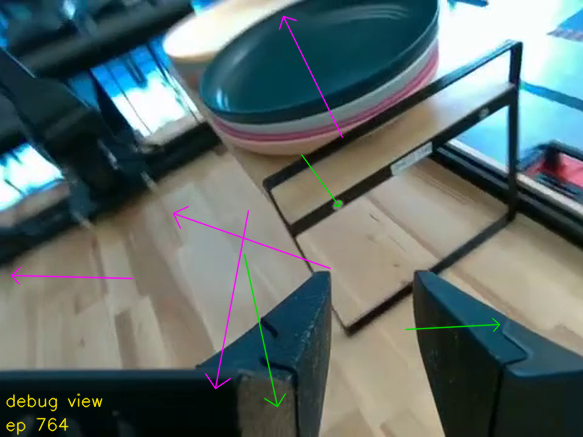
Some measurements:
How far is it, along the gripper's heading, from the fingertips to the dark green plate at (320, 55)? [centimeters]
27.6
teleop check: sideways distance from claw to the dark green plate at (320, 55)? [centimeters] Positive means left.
+2.6
